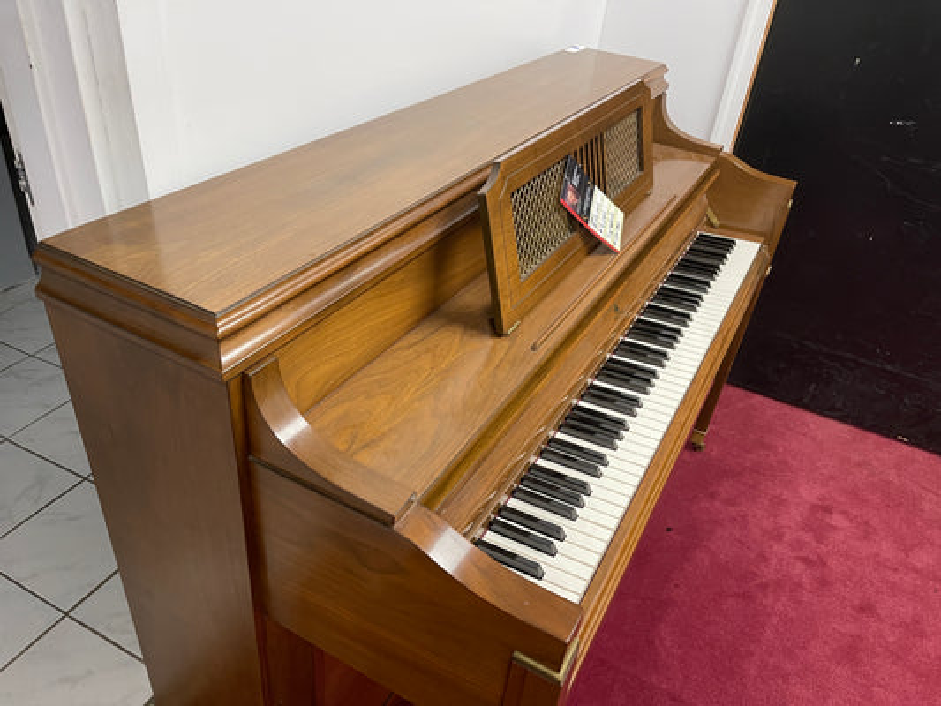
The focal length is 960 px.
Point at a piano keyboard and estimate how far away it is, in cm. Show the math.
Pixel: (615, 424)
Edge pixels: (526, 576), (731, 240)
Size in the image = sqrt((731 - 526)**2 + (576 - 240)**2) = 394 px
Actual size ~ 68.7 cm
Depth = focal length * actual size / size in the image = 960 * 68.7 / 394 = 167.4 cm
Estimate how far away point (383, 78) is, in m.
1.849
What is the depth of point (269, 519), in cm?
131.5
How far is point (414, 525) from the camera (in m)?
1.206
